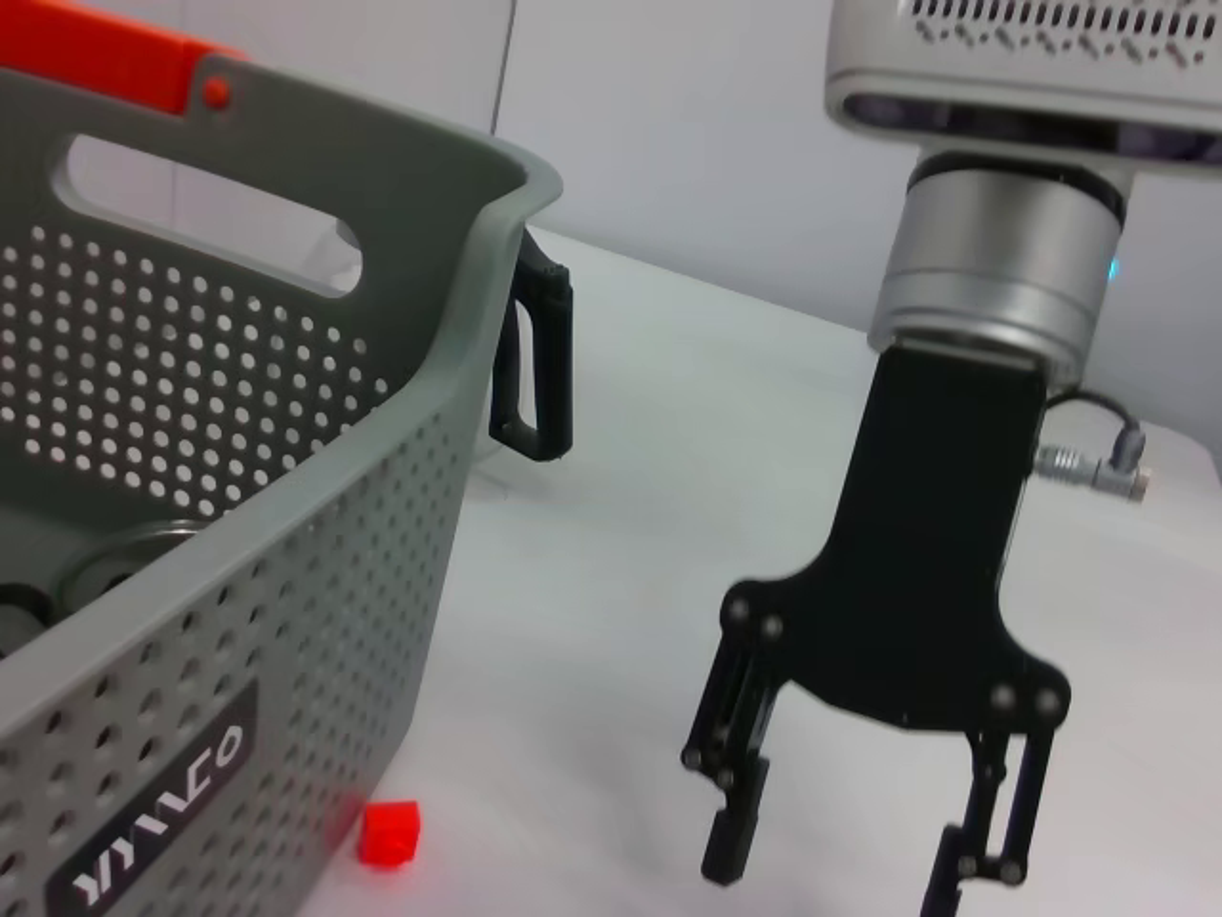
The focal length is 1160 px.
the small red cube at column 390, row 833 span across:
1.8 centimeters
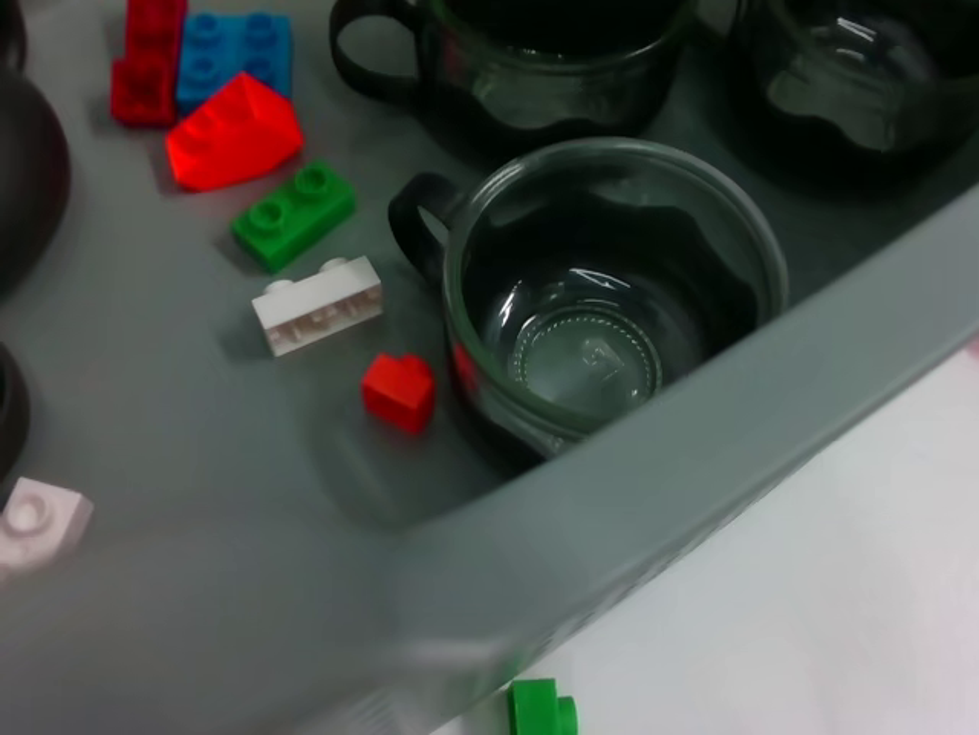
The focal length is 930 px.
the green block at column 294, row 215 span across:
1.7 centimeters
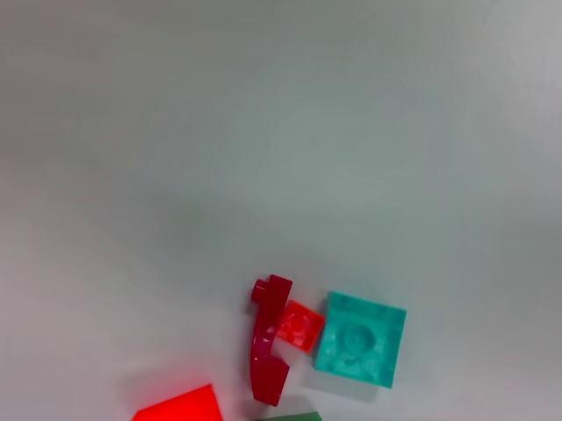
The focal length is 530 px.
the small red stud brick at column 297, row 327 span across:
1.6 centimeters
